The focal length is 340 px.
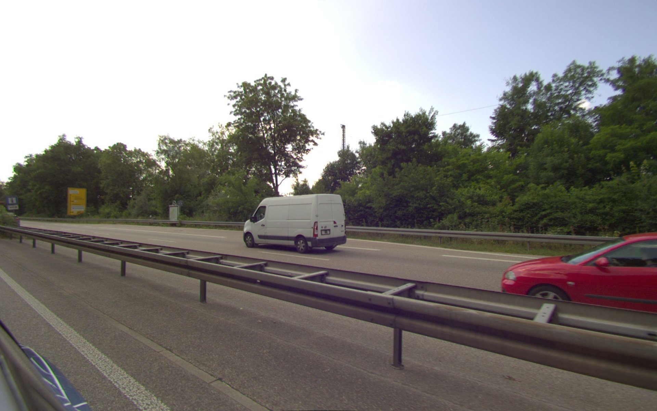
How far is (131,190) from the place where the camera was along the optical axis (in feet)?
257

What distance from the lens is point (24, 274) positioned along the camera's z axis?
8.55 metres

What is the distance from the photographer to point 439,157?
1322 inches

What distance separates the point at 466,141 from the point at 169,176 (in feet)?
128

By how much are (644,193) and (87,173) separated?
84545mm

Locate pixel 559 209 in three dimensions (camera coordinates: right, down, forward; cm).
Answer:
(1037, 23, 1499)

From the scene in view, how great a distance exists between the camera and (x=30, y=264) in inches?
417

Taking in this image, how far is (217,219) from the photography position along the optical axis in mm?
36088

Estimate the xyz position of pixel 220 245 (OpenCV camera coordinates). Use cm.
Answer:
(-582, 223, 1923)

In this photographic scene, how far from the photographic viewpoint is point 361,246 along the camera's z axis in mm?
13405

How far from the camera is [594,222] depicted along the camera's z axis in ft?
45.7

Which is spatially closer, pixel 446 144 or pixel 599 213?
pixel 599 213

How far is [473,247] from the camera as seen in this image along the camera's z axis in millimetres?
15503

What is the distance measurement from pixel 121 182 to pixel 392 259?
6853 centimetres

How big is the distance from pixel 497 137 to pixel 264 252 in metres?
32.7

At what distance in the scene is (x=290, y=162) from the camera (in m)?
29.7

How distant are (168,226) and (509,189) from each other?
3690cm

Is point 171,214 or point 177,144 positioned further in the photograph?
point 177,144

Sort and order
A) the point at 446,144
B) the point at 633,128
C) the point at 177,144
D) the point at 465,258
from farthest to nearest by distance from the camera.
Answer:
the point at 177,144
the point at 446,144
the point at 633,128
the point at 465,258

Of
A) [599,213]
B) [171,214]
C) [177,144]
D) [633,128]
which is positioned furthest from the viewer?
[177,144]

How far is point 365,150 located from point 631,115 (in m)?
31.1

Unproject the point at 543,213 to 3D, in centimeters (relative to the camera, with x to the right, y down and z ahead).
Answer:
(982, 39, 1523)
